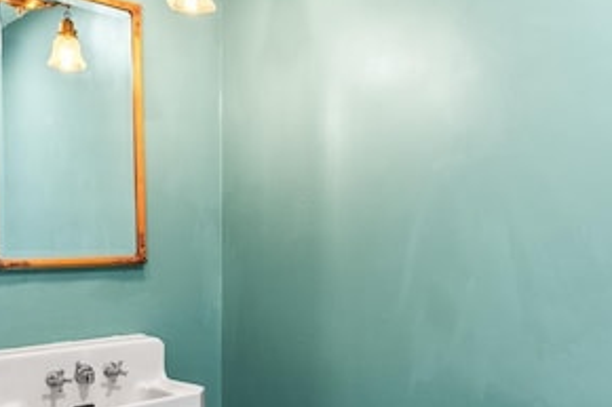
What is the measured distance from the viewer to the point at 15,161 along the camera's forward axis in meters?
1.82

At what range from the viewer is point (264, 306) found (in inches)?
79.2

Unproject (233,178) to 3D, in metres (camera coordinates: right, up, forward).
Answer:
(-0.25, 0.08, 2.17)

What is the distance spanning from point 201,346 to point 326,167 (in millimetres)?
809

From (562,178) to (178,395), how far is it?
118cm

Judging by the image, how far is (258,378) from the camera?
2.02 m

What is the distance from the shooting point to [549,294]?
1.31m

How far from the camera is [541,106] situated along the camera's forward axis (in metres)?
1.35

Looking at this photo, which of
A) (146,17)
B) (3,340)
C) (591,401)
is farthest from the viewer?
(146,17)

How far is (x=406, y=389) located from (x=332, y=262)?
439 millimetres

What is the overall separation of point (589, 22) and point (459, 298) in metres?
0.70

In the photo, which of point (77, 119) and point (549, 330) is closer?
point (549, 330)

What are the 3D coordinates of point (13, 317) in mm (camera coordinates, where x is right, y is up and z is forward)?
(-820, -333, 1775)

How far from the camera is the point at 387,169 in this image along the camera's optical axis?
1668 mm

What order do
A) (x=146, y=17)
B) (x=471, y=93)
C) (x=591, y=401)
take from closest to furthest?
(x=591, y=401) < (x=471, y=93) < (x=146, y=17)

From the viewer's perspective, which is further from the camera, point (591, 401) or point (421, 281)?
point (421, 281)

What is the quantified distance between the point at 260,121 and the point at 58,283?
2.66 feet

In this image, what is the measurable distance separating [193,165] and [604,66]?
4.50 feet

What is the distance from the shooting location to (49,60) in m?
1.90

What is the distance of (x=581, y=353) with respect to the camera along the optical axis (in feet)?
4.09

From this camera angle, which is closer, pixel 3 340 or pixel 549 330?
pixel 549 330

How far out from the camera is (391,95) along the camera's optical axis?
5.47 feet

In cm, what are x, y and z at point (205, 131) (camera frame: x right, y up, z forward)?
(-34, 24, 219)
